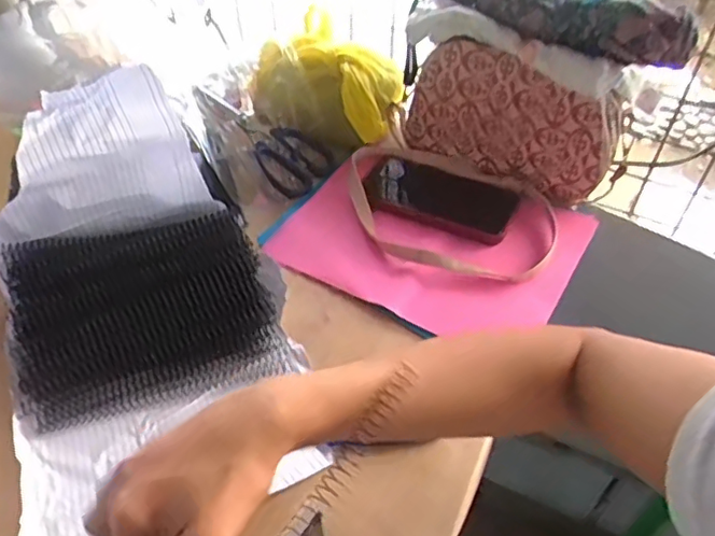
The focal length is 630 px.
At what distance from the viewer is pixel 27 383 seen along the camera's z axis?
1.729 feet

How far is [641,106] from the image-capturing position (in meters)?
0.652

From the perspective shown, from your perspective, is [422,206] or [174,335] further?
[422,206]

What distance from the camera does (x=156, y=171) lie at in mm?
582

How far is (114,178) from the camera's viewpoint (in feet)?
1.874

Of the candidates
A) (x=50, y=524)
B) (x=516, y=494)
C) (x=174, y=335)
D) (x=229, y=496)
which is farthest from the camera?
(x=516, y=494)

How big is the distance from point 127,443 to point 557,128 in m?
0.496

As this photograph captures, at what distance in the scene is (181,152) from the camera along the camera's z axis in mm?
579

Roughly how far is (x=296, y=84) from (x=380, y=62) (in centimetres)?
10.5

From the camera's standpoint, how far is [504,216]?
74.5cm

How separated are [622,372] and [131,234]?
45.9 centimetres

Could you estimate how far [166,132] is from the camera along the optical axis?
56.6 centimetres

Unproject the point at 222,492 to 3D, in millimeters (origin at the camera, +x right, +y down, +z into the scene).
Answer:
(-64, 107, 301)

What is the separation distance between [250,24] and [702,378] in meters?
0.704

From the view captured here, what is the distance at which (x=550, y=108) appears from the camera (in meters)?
0.629

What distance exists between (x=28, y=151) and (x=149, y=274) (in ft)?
0.492

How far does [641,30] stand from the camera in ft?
1.712

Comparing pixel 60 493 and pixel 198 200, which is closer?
pixel 60 493

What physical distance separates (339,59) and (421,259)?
9.73 inches

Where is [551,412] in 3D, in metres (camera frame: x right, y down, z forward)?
(0.116, 0.087, 0.380)

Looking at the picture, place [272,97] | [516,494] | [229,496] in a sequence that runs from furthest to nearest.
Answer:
[516,494], [272,97], [229,496]

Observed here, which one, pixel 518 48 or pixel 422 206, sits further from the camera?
pixel 422 206

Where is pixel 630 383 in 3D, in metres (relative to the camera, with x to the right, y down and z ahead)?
(0.159, 0.067, 0.370)
